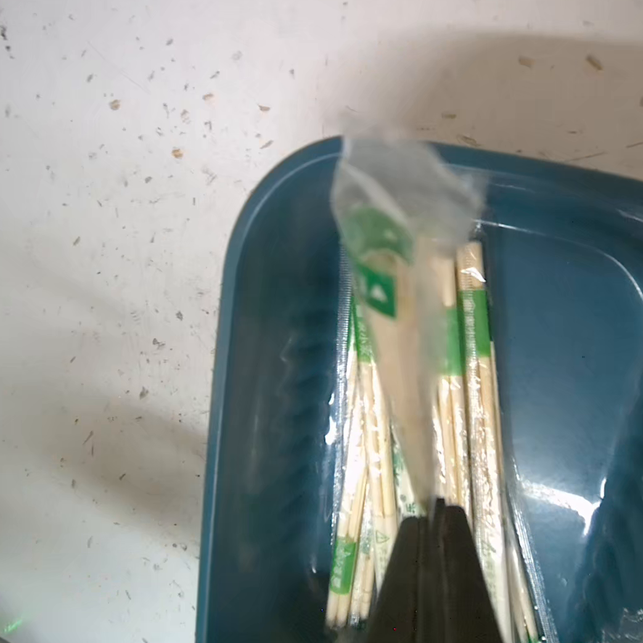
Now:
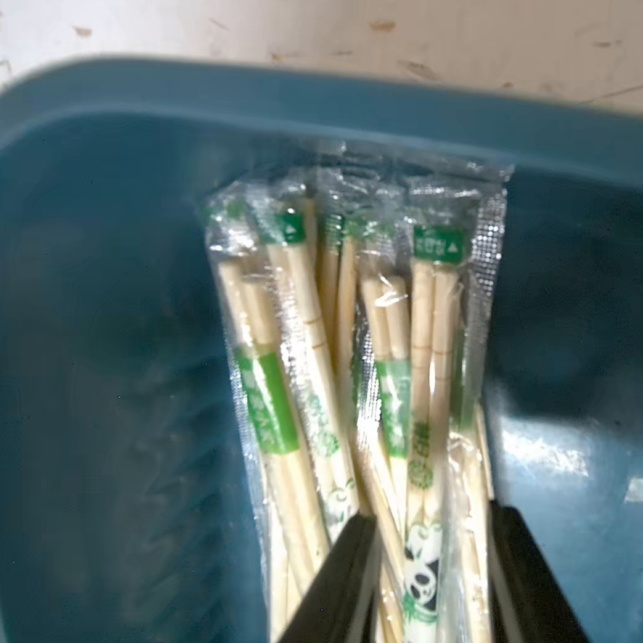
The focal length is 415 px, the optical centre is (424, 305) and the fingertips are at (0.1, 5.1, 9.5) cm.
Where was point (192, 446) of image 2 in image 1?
[299, 370]
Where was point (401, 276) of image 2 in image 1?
[452, 255]
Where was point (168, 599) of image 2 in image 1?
[276, 477]
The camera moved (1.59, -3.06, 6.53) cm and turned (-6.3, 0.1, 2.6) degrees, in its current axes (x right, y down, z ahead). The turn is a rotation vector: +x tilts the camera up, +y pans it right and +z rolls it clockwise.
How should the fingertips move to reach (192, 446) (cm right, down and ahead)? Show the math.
Match in image 1: (299, 370)
Lens distortion: small
With the camera's turn undone = (299, 370) rotated by (6.3, -0.1, -2.6) degrees = (302, 329)
Disparity in y = 329 − 446 = -117 px
Pixels from centre = 329 − 305 = 24 px
Depth = (focal length × move down − pixels from centre × move ahead) / disparity = (415 × (-3.06) − 24 × 6.53) / (-117) = (-1269.9 − 156.72) / (-117) = -1426.62 / (-117) = 12.2 cm
Right of the camera ≈ -6.9 cm
Down from the camera ≈ 3.9 cm
From the fingertips = (right, down, depth) − fingertips = (-6.9, 3.9, 12.2) − (0.1, 5.1, 9.5) = (-7.0, -1.2, 2.7) cm
Between the fingers? no
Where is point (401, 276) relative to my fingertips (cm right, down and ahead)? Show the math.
Match in image 1: (452, 255)
Lens distortion: small, but non-square pixels can throw off triangulation
Depth ≈ 9.6 cm
Right of the camera = (x − centre x) × depth / focal length = (401 − 424) × 9.6 / 415 = -0.5 cm
Down from the camera = (y − centre y) × depth / focal length = (276 − 305) × 9.6 / 415 = -0.7 cm
From the fingertips = (right, down, depth) − fingertips = (-0.5, -0.7, 9.6) − (0.1, 5.1, 9.5) = (-0.6, -5.8, 0.1) cm
Between the fingers? no
